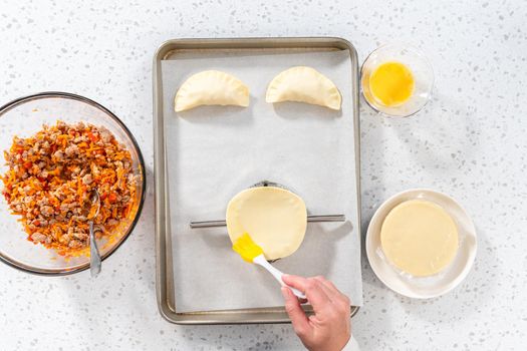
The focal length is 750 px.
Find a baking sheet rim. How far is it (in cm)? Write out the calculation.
Pixel: (161, 173)
Opposite edges: (183, 322), (267, 37)
Apparent size = √((267 - 183)² + (322 - 37)²) = 297 px
True size ≈ 46.7 cm
Depth = focal length · true size / apparent size = 750 · 46.7 / 297 = 117.9 cm
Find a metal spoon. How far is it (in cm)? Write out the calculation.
Pixel: (92, 236)
Opposite edges: (93, 190), (93, 277)
Apparent size = 277 - 190 = 87 px
True size ≈ 12.8 cm
Depth = focal length · true size / apparent size = 750 · 12.8 / 87 = 110.3 cm
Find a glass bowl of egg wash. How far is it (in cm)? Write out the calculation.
Pixel: (397, 80)
Opposite edges: (374, 50), (419, 110)
Apparent size = √((419 - 374)² + (110 - 50)²) = 75 px
True size ≈ 12.1 cm
Depth = focal length · true size / apparent size = 750 · 12.1 / 75 = 121.0 cm
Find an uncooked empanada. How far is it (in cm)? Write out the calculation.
Pixel: (211, 91)
Opposite edges: (176, 93), (248, 88)
Apparent size = √((248 - 176)² + (93 - 88)²) = 72 px
True size ≈ 11.3 cm
Depth = focal length · true size / apparent size = 750 · 11.3 / 72 = 117.7 cm
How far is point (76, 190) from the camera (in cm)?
108.6
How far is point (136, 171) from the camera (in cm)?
113.3
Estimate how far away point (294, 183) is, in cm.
118.0
